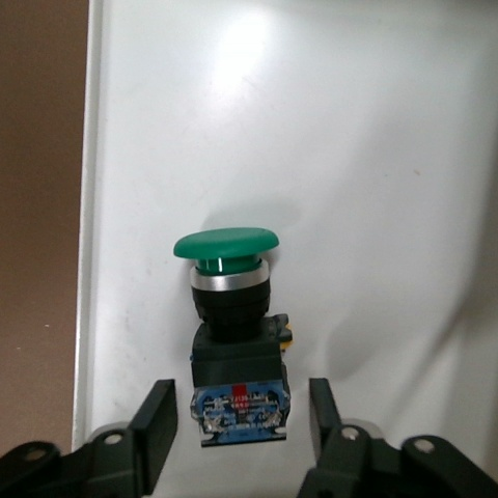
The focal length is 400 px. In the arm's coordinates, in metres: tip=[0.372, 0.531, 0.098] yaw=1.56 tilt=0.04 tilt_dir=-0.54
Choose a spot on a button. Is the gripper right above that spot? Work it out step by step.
Button: pixel (232, 332)
Going straight down, the gripper lands at: (243, 386)
Offset right in the image ≈ -0.004 m
Offset up in the image ≈ 0.022 m
Image right, in the arm's axes = (cos(yaw), sin(yaw)) = (cos(1.56), sin(1.56)) = (0.011, 1.000)
Image up, in the arm's axes = (-sin(yaw), cos(yaw)) = (-1.000, 0.011)
Move = offset right × image right + offset up × image up = -0.004 × (0.011, 1.000) + 0.022 × (-1.000, 0.011) = (-0.022, -0.004) m
Goal = tip + move = (0.372, 0.531) + (-0.022, -0.004) = (0.350, 0.527) m
Distance to move = √((-0.022)² + (-0.004)²) = 0.022 m
Lined up (within 0.02 m)? 0.022 ≥ 0.02, so no
